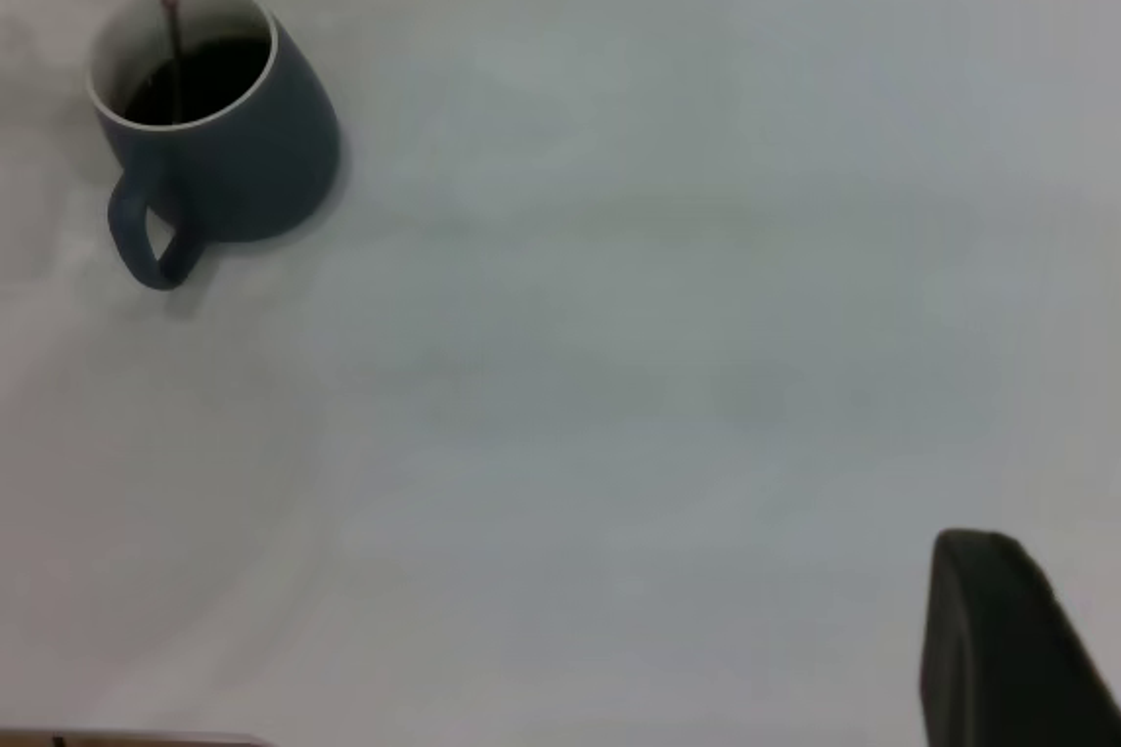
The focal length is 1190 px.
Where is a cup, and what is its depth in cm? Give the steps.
Pixel: (245, 171)
Edges: (119, 162), (310, 67)
Apparent span = √((310 − 119)² + (162 − 67)²) = 213 px
Actual span ≈ 9.2 cm
Depth = focal length × actual span ÷ apparent span = 1190 × 9.2 ÷ 213 = 51.4 cm
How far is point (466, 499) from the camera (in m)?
0.495
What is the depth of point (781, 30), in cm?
61.7
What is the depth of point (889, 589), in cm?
47.6
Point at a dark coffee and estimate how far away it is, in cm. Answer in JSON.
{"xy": [224, 67], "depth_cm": 53.8}
